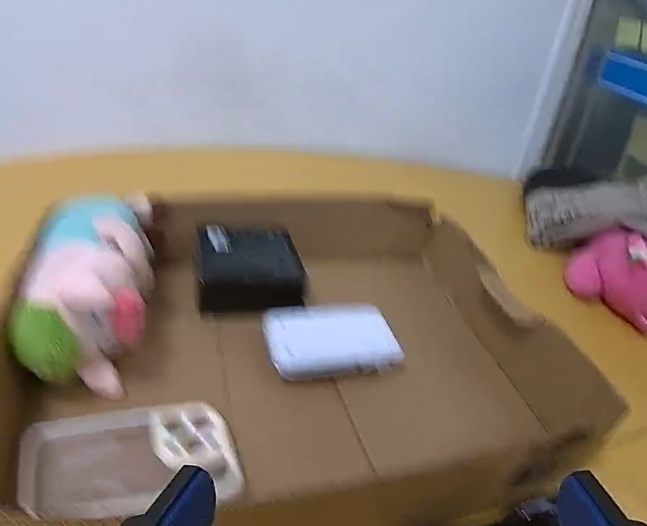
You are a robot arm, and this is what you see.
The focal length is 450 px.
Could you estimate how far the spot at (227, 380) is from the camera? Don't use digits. three hundred forty-eight millimetres
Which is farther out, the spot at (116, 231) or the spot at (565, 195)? the spot at (565, 195)
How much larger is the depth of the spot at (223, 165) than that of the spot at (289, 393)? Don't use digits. four hundred sixty-seven millimetres
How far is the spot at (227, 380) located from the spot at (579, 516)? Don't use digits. three hundred four millimetres
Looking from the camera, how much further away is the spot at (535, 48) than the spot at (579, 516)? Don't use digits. eight hundred thirty-two millimetres
